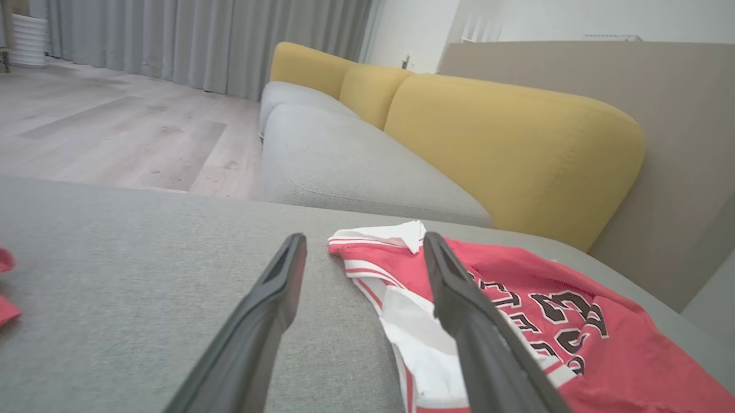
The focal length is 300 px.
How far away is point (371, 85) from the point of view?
1.923 meters

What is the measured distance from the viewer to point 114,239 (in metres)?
0.238

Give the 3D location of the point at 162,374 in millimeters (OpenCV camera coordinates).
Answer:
(-112, 92, 152)

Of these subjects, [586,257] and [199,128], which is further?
[199,128]

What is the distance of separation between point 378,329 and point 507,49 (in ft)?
4.817

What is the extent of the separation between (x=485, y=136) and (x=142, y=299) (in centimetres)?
92.1

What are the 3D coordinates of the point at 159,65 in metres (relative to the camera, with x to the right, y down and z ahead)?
(-2.077, -1.414, 2.915)

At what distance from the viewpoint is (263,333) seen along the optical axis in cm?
6.8

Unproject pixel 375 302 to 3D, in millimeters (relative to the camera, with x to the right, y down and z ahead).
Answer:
(7, 81, 245)

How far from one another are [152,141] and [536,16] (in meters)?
2.029

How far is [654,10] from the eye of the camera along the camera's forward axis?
102.7 centimetres

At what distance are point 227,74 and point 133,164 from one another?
2366 millimetres

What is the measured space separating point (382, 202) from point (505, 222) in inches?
14.80

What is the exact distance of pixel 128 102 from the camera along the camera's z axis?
1.922 meters

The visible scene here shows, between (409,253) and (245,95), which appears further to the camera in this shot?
(245,95)

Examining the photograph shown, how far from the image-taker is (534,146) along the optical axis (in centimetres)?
74.8

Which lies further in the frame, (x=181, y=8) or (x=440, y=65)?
(x=181, y=8)

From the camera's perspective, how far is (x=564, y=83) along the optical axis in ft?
3.384

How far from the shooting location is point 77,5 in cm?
250.4

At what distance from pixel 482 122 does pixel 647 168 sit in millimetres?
442

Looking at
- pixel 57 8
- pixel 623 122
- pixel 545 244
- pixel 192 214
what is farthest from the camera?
pixel 57 8

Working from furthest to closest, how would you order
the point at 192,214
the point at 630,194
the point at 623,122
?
the point at 630,194 > the point at 623,122 > the point at 192,214

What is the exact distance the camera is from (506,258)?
1.065ft
